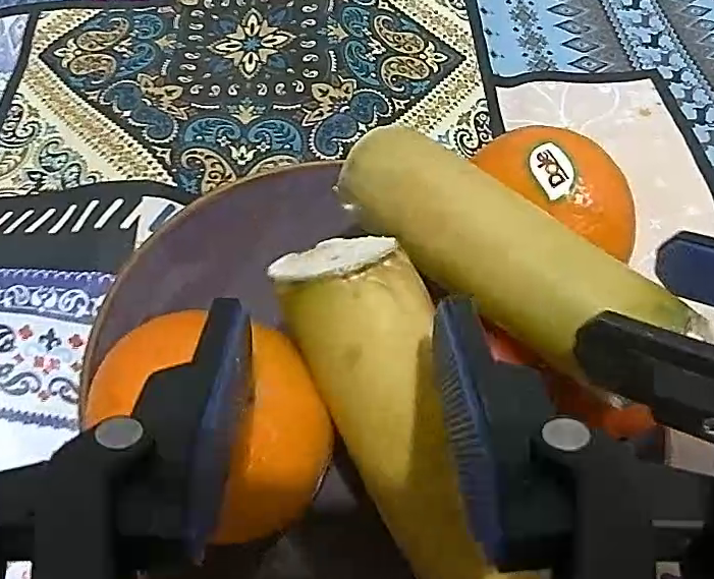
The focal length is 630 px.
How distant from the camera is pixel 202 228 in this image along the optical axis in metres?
0.212

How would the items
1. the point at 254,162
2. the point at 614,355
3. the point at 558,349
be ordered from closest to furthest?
the point at 614,355
the point at 558,349
the point at 254,162

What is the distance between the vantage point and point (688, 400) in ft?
0.360

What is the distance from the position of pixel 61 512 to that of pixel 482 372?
0.065 metres

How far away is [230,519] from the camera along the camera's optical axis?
145 millimetres

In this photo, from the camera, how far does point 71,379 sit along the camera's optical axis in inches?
7.46

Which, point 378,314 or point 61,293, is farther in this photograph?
point 61,293

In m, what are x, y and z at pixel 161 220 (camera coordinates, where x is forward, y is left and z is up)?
(0.219, 0.071, 0.024)

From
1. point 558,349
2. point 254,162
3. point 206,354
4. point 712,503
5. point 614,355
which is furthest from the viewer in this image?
point 254,162

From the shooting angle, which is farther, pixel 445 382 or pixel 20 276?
pixel 20 276

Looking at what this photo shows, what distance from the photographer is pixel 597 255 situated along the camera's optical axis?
16.1 centimetres

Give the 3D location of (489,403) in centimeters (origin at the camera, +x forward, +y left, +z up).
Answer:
(9.2, -1.9, -1.7)

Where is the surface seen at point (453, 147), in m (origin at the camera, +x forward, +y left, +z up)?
(0.269, -0.043, 0.062)

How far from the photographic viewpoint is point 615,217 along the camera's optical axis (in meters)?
0.193

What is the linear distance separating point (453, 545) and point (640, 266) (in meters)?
0.156

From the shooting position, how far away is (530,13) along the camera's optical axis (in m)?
0.310

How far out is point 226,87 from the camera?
263 mm

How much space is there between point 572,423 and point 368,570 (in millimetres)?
111

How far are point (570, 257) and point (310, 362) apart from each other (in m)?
0.073

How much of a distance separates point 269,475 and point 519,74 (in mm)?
232

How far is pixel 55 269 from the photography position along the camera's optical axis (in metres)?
0.203

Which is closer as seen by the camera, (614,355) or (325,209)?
(614,355)

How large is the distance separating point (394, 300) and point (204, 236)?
3.54 inches
